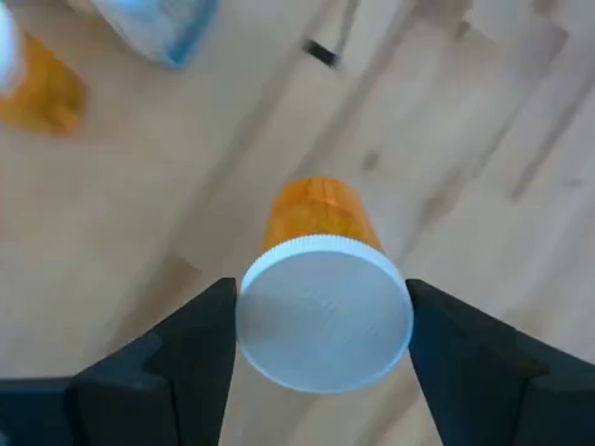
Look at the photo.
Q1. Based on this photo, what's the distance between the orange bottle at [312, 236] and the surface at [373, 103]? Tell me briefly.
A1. Best guess: 28.8 cm.

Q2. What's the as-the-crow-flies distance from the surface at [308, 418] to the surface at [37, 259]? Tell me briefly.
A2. Straight line: 24.9 cm.

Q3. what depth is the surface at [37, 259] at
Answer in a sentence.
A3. That's 19.4 cm.

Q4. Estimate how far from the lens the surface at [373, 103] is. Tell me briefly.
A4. 35.4 cm or so.

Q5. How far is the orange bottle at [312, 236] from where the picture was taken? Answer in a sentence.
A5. I'd estimate 9.5 cm.

